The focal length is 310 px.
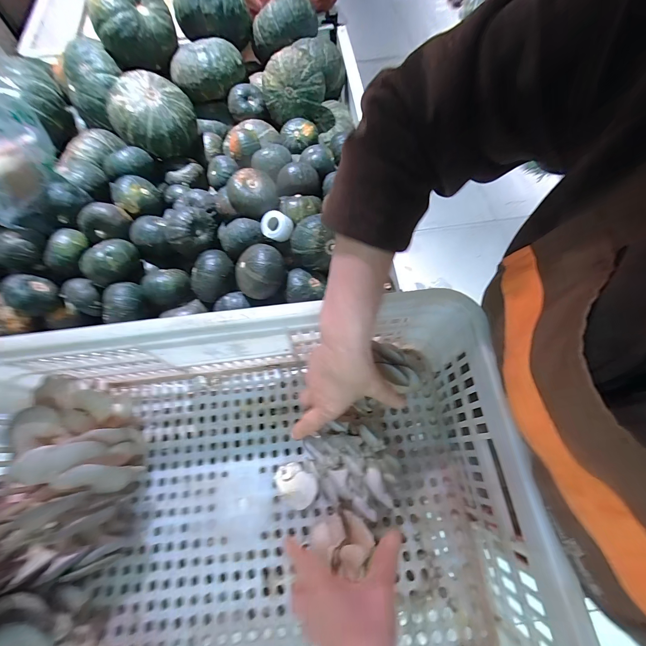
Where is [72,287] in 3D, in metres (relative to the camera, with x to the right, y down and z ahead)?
(-0.465, -0.065, 0.572)

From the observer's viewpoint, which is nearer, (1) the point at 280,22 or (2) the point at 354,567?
(2) the point at 354,567

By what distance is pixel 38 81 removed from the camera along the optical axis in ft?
2.355

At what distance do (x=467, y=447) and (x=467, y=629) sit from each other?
20.6 centimetres

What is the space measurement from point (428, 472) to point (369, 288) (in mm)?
292

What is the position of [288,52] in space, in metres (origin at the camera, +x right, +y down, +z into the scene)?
(-0.084, -0.651, 0.742)

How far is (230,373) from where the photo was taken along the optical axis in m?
0.481

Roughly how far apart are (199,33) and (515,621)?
1.292 meters

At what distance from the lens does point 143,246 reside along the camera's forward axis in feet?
1.962

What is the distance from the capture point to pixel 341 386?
31.5 centimetres

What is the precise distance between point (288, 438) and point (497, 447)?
0.265 meters

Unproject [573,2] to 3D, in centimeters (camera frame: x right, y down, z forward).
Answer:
(13.2, -17.0, 16.3)

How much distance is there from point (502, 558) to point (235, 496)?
320 millimetres

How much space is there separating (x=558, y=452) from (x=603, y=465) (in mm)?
29

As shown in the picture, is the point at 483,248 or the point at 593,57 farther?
the point at 483,248

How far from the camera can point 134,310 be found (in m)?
0.566

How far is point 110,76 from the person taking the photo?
716 millimetres

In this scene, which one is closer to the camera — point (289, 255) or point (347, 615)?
point (347, 615)

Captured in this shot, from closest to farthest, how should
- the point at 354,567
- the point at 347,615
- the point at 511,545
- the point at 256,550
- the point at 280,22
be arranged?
the point at 347,615
the point at 511,545
the point at 354,567
the point at 256,550
the point at 280,22

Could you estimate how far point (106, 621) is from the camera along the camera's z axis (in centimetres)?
36.9

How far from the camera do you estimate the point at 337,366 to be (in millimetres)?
304

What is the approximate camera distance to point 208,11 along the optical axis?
760mm

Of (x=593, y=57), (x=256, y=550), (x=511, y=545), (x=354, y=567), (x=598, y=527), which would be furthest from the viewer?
(x=256, y=550)
